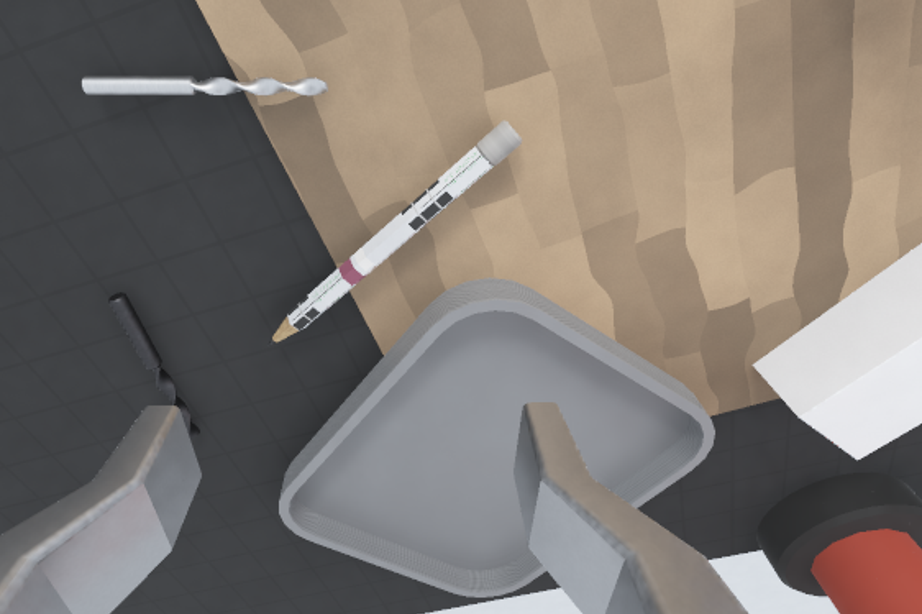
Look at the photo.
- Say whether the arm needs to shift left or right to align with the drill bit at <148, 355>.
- Left
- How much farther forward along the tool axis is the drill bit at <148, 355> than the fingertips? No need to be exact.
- 10 cm
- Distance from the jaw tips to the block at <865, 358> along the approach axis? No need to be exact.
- 8 cm
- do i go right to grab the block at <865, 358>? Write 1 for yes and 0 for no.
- 1
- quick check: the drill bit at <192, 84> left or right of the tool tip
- Left
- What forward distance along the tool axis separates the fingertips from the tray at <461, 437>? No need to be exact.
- 10 cm
